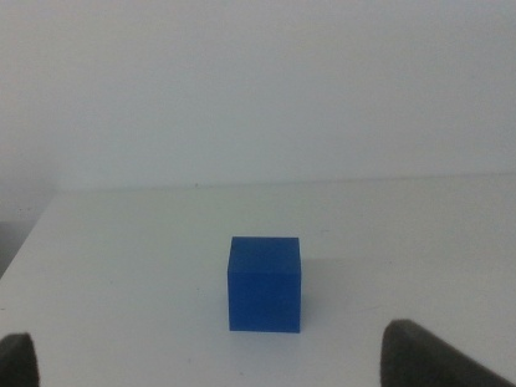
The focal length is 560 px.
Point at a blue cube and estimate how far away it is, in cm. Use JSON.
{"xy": [264, 271], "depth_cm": 38.4}
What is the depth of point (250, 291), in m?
0.393
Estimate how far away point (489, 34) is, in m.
0.563
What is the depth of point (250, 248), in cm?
41.6
